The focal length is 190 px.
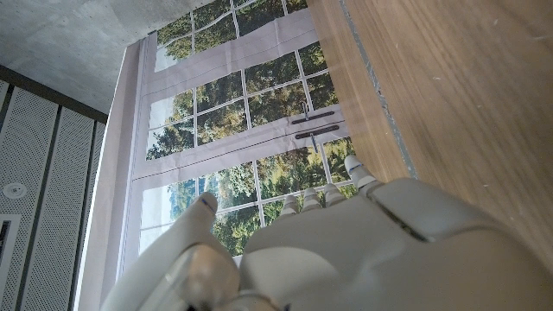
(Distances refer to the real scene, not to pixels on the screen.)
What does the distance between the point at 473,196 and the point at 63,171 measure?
1.620m

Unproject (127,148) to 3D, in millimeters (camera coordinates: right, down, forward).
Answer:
(-538, -43, 715)

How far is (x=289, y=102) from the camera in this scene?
59.4 cm

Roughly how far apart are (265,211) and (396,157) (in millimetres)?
341

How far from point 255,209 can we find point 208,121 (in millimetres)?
326

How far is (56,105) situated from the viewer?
1141mm

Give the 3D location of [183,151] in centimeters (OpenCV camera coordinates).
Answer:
(-29.8, -2.8, 64.6)

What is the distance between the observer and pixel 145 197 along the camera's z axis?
0.626 m

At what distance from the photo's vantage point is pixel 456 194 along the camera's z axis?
165mm

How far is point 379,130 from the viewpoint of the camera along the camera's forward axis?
30.2 cm

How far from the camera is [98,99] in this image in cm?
127.1

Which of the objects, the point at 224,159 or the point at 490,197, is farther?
the point at 224,159

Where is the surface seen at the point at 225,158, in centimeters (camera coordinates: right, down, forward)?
(-14.6, -0.6, 59.4)

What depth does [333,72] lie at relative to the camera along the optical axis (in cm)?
53.6

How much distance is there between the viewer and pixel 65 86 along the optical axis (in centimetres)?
114.9

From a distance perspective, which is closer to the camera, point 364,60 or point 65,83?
point 364,60

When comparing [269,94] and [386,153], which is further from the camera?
[269,94]

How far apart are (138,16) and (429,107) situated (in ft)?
3.889

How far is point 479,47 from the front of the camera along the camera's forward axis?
4.53 inches

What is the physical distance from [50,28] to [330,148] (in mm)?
1349

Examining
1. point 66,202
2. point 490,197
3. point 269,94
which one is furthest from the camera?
point 66,202

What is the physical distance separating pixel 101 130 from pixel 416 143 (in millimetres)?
1776

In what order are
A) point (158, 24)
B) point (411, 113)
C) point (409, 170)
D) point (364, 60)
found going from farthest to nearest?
1. point (158, 24)
2. point (364, 60)
3. point (409, 170)
4. point (411, 113)
